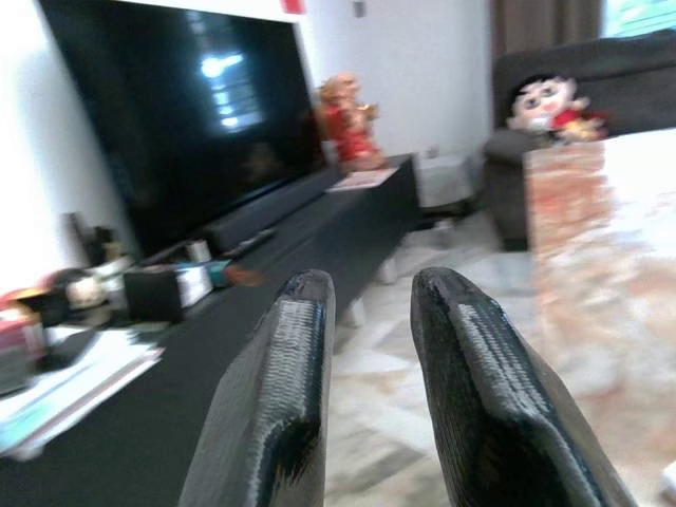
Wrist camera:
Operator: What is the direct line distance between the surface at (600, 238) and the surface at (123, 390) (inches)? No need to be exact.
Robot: 29in
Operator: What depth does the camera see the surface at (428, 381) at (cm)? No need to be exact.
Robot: 9cm
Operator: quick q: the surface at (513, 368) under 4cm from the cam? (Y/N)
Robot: N
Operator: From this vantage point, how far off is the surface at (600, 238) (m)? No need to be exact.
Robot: 0.44m
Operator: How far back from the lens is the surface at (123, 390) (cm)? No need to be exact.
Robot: 70cm
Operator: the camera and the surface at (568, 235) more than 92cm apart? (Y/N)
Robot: N
